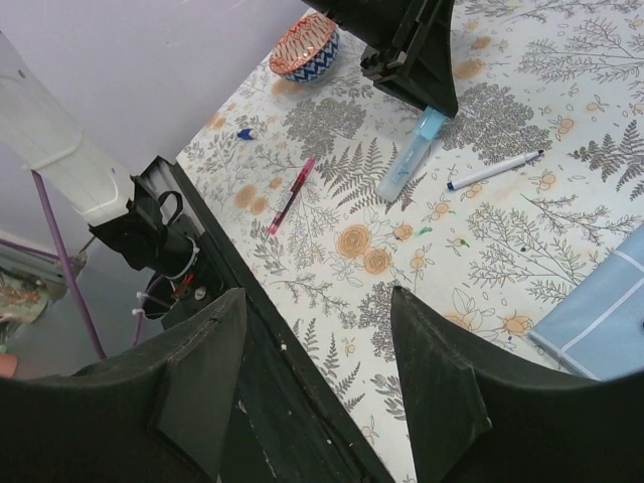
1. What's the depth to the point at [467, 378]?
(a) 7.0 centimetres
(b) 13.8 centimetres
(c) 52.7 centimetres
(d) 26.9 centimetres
(a)
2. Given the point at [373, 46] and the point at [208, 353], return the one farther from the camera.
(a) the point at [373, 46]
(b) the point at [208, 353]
(a)
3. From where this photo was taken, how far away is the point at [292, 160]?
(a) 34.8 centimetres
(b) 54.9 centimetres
(b)
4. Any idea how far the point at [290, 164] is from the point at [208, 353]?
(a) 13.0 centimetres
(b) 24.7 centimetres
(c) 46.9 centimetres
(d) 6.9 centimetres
(c)
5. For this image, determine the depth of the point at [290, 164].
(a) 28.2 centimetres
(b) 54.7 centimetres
(b)
